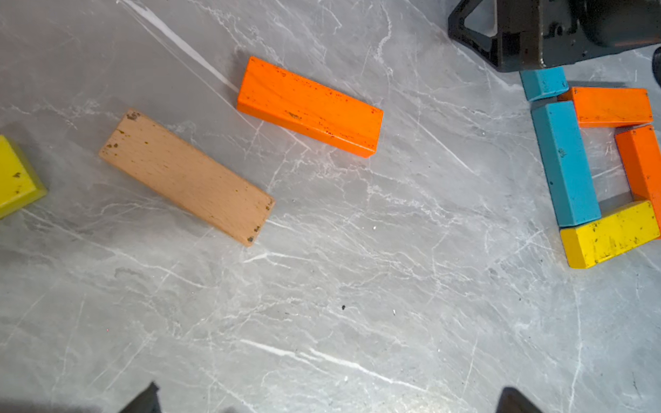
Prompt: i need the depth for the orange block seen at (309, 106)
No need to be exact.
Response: 22 centimeters or so.

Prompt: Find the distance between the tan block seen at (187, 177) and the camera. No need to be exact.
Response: Its depth is about 19 centimeters.

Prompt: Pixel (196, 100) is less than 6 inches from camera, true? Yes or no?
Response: No.

